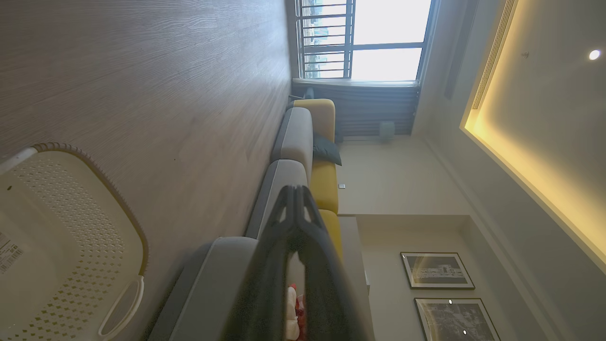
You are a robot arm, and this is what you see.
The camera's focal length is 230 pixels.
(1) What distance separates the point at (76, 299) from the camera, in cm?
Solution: 38.7 centimetres
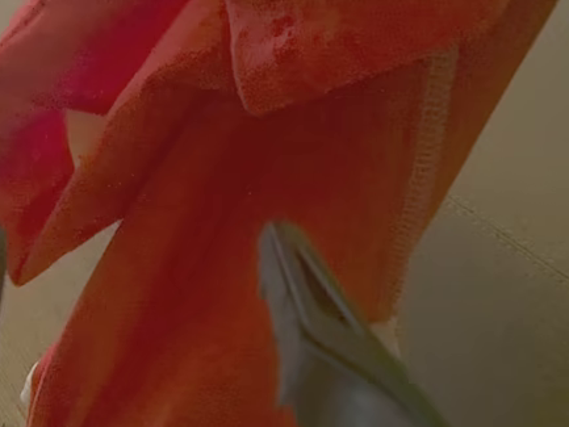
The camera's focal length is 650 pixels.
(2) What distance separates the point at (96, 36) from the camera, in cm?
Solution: 19.1 centimetres
